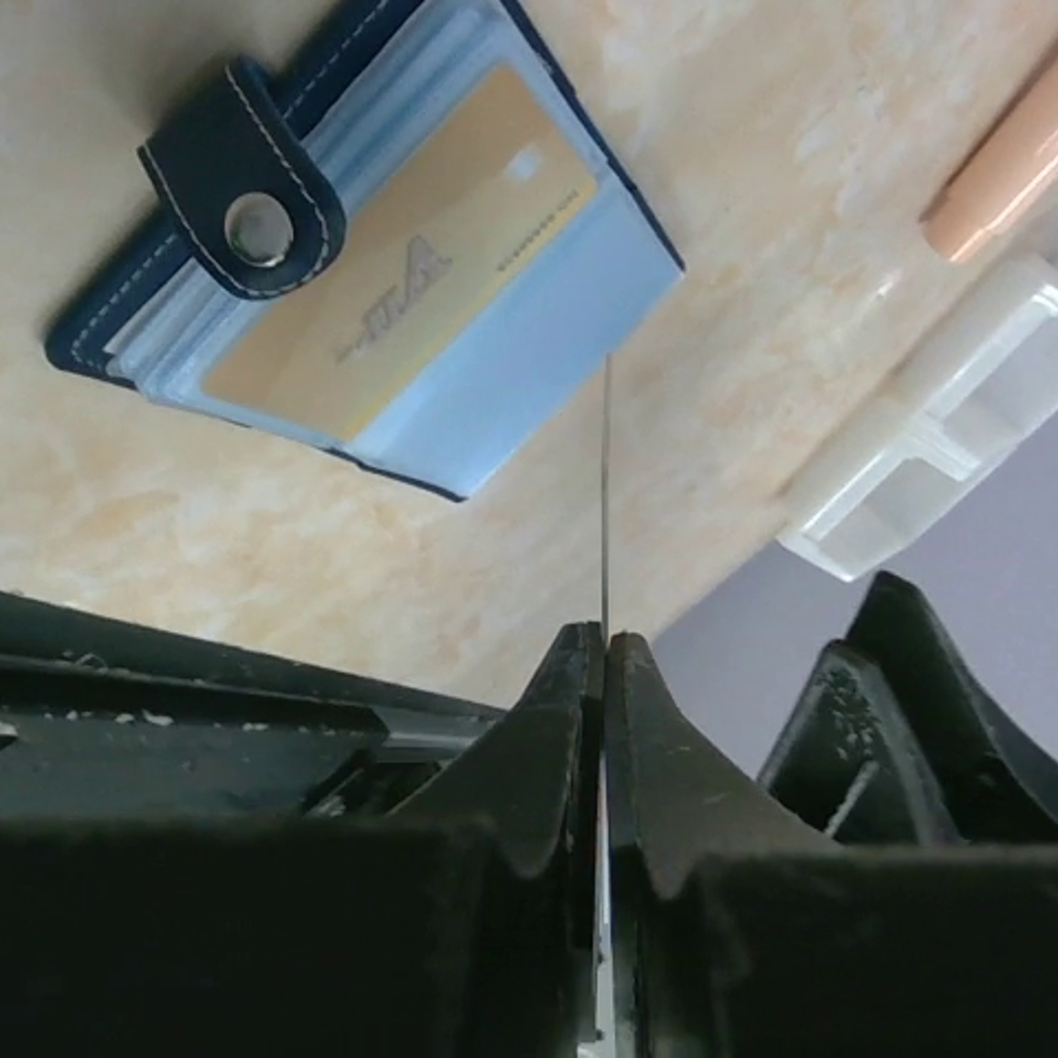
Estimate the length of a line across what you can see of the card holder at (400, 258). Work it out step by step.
Actual span: about 9.7 cm
Opposite edges: (210, 415), (556, 69)
Span in the image = sqrt((556 - 210)^2 + (415 - 69)^2) = 489 px
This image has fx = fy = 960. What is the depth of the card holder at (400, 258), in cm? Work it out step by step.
Distance = focal length * actual span / span in the image = 960 * 9.7 / 489 = 19.0 cm
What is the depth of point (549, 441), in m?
0.35
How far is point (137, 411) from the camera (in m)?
0.20
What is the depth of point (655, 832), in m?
0.07
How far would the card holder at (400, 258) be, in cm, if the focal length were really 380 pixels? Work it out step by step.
Distance = focal length * actual span / span in the image = 380 * 9.7 / 489 = 7.5 cm
